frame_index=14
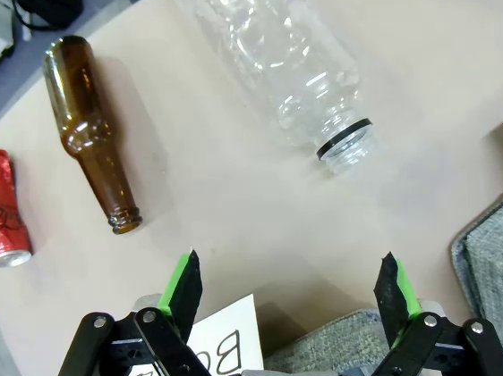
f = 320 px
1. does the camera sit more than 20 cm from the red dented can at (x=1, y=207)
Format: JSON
{"answer": true}
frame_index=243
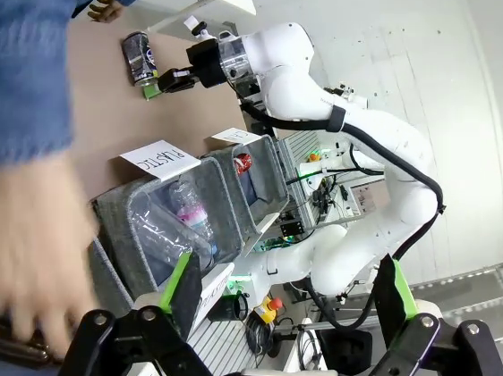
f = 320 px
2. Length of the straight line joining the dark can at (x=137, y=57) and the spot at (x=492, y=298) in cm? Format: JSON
{"answer_cm": 425.2}
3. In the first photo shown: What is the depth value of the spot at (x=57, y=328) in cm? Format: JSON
{"answer_cm": 28.3}
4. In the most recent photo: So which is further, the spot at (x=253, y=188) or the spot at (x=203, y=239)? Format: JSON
{"answer": "spot at (x=253, y=188)"}
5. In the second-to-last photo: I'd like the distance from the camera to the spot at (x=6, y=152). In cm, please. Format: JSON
{"answer_cm": 31.7}
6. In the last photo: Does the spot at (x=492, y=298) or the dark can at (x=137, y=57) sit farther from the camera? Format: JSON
{"answer": "spot at (x=492, y=298)"}
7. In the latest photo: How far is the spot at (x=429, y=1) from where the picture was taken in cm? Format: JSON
{"answer_cm": 241.8}
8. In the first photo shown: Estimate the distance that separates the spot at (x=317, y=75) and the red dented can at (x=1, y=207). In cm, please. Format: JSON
{"answer_cm": 33.0}
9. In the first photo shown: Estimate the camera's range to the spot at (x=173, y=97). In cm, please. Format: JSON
{"answer_cm": 27.2}
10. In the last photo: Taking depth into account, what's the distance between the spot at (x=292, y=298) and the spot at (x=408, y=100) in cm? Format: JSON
{"answer_cm": 232.1}
